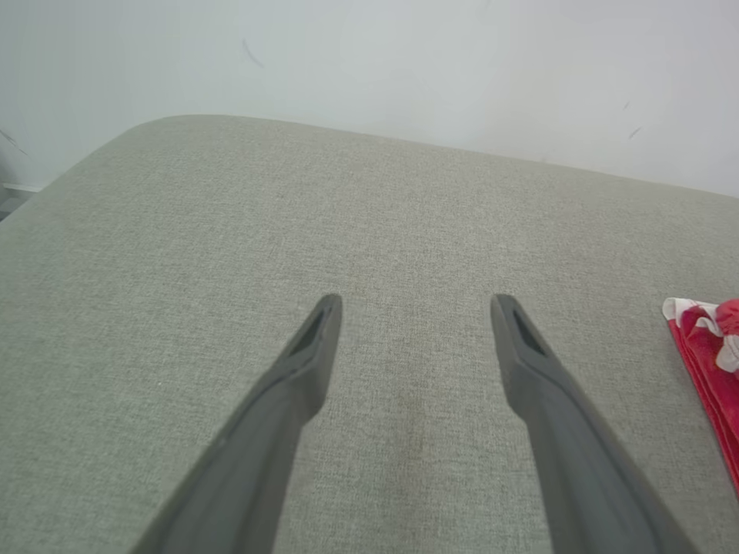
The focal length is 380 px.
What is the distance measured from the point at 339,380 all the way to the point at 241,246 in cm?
11.9

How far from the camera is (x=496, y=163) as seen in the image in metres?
0.377

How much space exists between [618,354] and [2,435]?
0.311 metres

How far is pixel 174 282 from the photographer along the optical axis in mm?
237

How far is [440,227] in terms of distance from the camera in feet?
0.910

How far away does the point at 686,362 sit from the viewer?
20.2 centimetres

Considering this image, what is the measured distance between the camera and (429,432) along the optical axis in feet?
0.581

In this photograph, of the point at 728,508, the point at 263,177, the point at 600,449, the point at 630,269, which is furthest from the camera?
the point at 263,177

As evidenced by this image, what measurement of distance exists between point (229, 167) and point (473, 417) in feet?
0.910

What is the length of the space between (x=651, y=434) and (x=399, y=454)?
12.9cm

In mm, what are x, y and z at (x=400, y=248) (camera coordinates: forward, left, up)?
(259, -21, 20)

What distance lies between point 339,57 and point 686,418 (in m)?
0.534

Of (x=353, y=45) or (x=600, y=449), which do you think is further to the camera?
(x=353, y=45)

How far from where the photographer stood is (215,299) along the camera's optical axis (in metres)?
0.228

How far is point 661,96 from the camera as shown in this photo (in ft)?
1.535

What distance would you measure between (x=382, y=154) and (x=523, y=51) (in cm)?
27.2

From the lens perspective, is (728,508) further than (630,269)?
No

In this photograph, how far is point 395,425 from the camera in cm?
17.9

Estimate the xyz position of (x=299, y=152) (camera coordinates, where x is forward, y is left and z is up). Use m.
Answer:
(0.355, 0.065, 0.116)

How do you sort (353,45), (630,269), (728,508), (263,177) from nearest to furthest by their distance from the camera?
(728,508)
(630,269)
(263,177)
(353,45)

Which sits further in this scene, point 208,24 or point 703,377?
point 208,24

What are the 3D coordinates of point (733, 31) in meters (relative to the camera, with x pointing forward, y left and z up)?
(0.400, -0.460, 0.314)

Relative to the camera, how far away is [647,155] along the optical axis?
52.6cm
